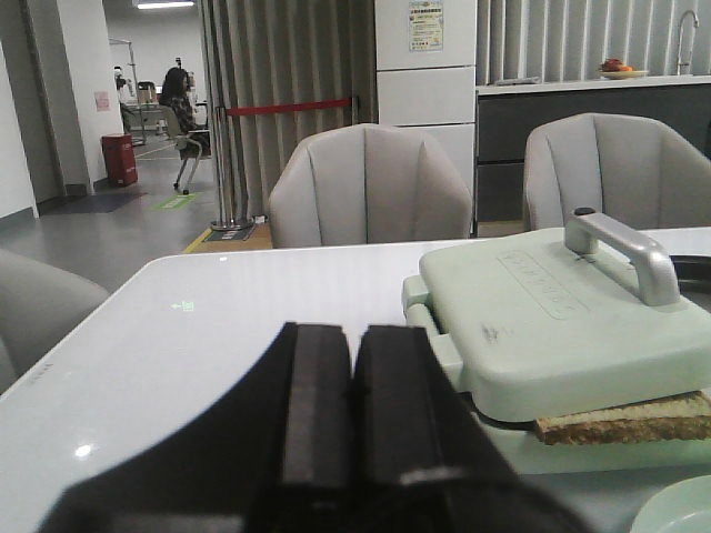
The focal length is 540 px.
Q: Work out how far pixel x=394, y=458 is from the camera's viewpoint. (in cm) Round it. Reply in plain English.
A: That's 7 centimetres.
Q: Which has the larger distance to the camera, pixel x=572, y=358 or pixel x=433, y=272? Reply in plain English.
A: Pixel x=433, y=272 is farther.
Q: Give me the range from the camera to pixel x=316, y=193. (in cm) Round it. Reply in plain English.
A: It's 137 centimetres away.
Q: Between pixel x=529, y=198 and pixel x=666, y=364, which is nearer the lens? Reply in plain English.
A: Pixel x=666, y=364 is nearer.
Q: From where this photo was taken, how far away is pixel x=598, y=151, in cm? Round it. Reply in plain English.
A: About 142 centimetres from the camera.
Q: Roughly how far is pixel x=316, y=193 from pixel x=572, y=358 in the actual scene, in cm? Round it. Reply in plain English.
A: I get 108 centimetres.
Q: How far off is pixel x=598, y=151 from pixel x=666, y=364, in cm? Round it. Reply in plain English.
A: Approximately 121 centimetres.
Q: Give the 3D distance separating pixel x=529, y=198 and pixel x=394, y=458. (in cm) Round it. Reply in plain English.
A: Just about 129 centimetres.
